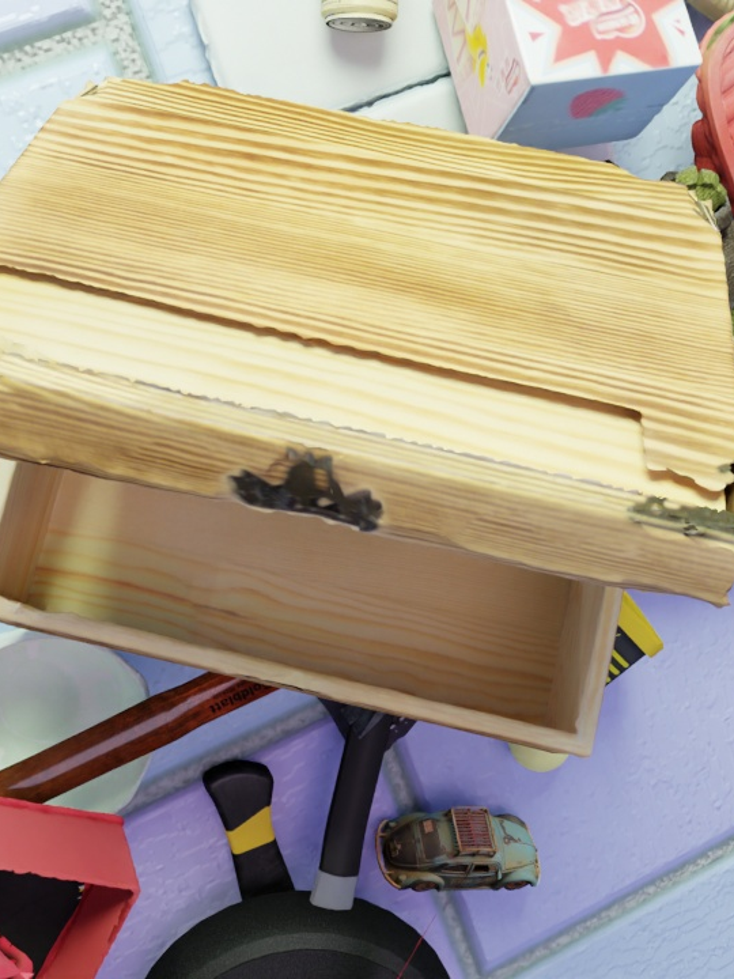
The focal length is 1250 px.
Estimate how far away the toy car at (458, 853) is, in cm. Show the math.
Endpoints: (376, 850), (536, 847)
Physical size ≈ 9.9 cm
Size in pixels = √((536 - 376)² + (850 - 847)²) = 160 px
Depth = focal length · physical size / size in pixels = 1250 · 9.9 / 160 = 77.3 cm
